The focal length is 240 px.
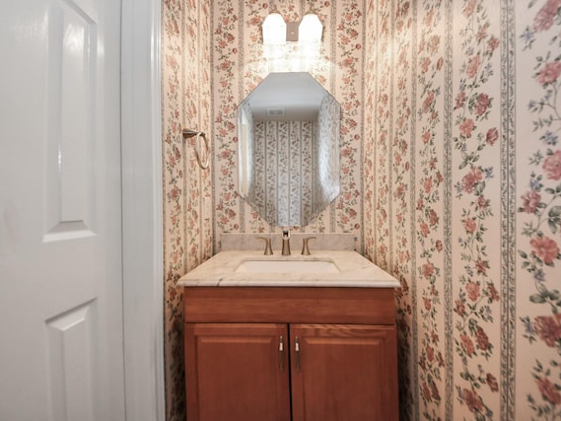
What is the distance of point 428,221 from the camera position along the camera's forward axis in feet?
2.52

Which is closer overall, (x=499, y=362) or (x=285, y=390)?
(x=499, y=362)

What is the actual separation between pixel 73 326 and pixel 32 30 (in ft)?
2.22

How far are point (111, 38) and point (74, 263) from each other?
64cm

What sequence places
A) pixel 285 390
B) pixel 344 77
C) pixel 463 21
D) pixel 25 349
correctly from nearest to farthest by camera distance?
pixel 25 349
pixel 463 21
pixel 285 390
pixel 344 77

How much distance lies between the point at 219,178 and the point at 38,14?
88 centimetres

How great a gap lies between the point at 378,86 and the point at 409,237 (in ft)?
2.44

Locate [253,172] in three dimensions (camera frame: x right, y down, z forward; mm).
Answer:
(-151, -216, 1329)

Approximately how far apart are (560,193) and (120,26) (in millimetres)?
1158

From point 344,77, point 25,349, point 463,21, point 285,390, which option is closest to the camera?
point 25,349

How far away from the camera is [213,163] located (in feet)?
4.37

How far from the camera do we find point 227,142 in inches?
52.5

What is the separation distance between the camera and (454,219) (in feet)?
2.17

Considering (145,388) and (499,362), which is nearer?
(499,362)

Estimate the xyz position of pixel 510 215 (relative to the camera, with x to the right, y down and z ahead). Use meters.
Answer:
(0.49, 0.01, 0.51)

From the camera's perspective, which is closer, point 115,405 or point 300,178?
point 115,405

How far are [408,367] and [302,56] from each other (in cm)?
154

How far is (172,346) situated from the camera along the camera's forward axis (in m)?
0.86

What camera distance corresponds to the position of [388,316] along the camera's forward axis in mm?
801

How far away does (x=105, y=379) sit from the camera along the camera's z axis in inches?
26.6

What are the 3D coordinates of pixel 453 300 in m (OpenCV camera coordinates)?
(0.48, 0.25, 0.66)

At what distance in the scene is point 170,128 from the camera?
847 mm

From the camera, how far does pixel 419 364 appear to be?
0.82m
